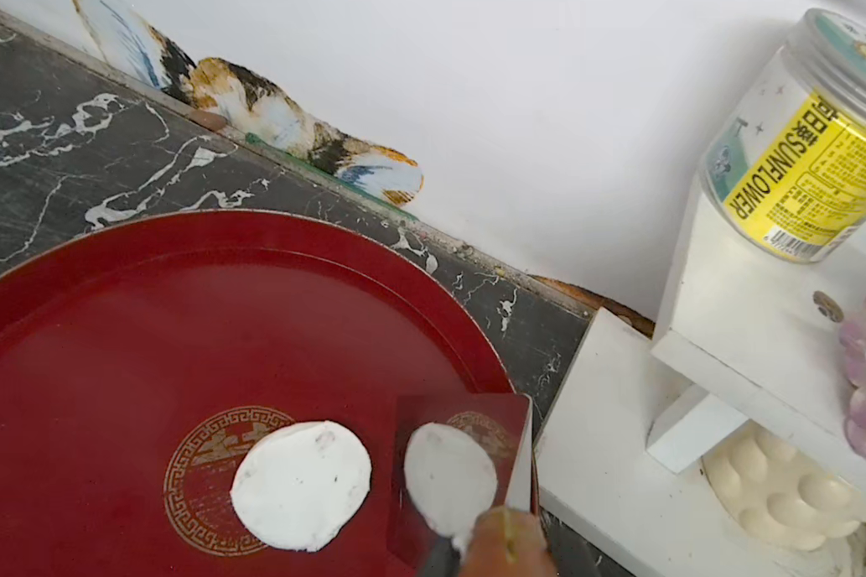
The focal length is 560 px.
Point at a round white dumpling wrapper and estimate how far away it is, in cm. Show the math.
Position in the image: (300, 486)
Edge pixels: (257, 443), (346, 522)
Apparent size = √((346 − 257)² + (522 − 443)²) = 119 px
Actual size ≈ 6.0 cm
Depth = focal length × actual size / apparent size = 560 × 6.0 / 119 = 28.2 cm
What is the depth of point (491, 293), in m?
0.42
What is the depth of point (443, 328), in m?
0.38
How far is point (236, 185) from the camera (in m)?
0.40
